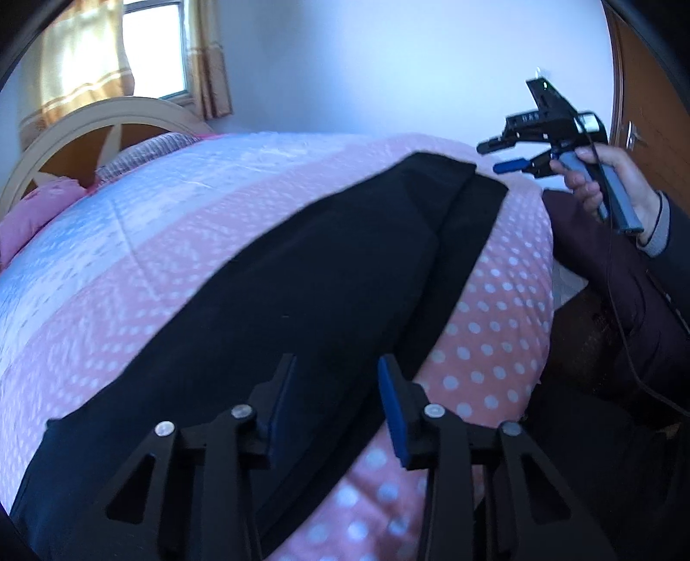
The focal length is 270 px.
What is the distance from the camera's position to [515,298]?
0.198 m

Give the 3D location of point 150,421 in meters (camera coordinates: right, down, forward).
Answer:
(-0.124, 0.084, 0.127)

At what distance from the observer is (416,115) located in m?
1.215

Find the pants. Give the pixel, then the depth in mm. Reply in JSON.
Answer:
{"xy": [302, 294], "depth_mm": 204}

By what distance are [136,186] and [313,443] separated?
0.916 metres

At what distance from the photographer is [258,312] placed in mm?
192

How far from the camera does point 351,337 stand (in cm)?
17.4

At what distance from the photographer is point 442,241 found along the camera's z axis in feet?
0.844

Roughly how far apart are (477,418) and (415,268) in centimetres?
13.4

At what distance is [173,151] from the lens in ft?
3.584

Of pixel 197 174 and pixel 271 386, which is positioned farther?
pixel 197 174

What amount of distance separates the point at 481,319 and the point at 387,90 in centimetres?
163.3

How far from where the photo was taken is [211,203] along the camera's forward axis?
39.9 cm

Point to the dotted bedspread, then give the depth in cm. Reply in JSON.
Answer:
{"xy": [496, 311], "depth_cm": 19.0}

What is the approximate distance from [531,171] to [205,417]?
448 millimetres

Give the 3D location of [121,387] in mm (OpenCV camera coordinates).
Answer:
(-166, 72, 144)

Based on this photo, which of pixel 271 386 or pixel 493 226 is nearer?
pixel 271 386

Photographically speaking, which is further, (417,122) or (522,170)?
(417,122)

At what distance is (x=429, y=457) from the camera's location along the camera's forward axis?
63 mm
